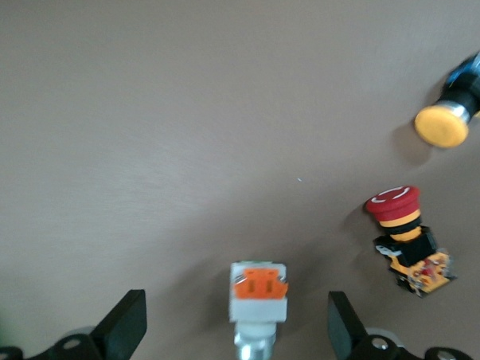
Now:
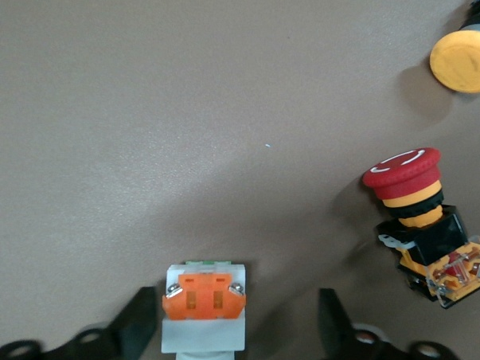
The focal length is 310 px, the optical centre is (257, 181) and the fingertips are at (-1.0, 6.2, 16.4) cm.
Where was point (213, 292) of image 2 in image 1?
[266, 281]
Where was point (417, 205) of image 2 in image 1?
[403, 226]
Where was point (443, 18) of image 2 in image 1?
[426, 90]
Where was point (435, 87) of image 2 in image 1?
[418, 141]
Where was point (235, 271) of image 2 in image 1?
[279, 268]
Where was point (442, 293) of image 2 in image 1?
[419, 287]
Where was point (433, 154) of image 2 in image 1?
[415, 191]
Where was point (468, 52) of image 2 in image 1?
[439, 123]
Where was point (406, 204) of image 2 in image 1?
[395, 225]
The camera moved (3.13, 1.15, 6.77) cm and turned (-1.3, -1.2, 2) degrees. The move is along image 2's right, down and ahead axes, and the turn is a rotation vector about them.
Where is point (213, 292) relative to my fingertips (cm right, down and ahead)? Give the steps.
In image 1: (266, 281)
Lens distortion: small
Without the rotation = (266, 281) rotated by (1.3, 1.2, -2) degrees = (276, 273)
Parallax in x = 276 − 213 = 63 px
Pixels from centre = 276 − 257 = 19 px
Depth = (focal length × move right − pixels from centre × move ahead) ÷ parallax = (310 × 3.13 − 19 × 6.77) ÷ 63 = (970.3 − 128.63) ÷ 63 = 841.67 ÷ 63 = 13.4 cm
Right of the camera = (x − centre x) × depth ÷ focal length = (213 − 257) × 13.4 ÷ 310 = -1.9 cm
Down from the camera = (y − centre y) × depth ÷ focal length = (292 − 181) × 13.4 ÷ 310 = 4.8 cm
Offset = (right, down, depth) − fingertips = (-1.9, 4.8, 13.4) − (-1.0, 6.2, 16.4) = (-0.9, -1.4, -3.0) cm
Is that point where the fingertips would close? maybe
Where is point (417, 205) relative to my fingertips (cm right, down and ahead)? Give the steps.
In image 1: (403, 226)
Lens distortion: small
Without the rotation = (403, 226) rotated by (1.3, 1.2, -2) degrees = (412, 214)
Parallax in y = 214 − 205 = 9 px, too small to triangulate
Depth by eye ≈ 14.7 cm
Right of the camera = (x − centre x) × depth ÷ focal length = (417 − 257) × 14.7 ÷ 310 = 7.6 cm
Down from the camera = (y − centre y) × depth ÷ focal length = (205 − 181) × 14.7 ÷ 310 = 1.1 cm
Offset = (right, down, depth) − fingertips = (7.6, 1.1, 14.7) − (-1.0, 6.2, 16.4) = (8.6, -5.1, -1.7) cm
Is that point where the fingertips would close? no
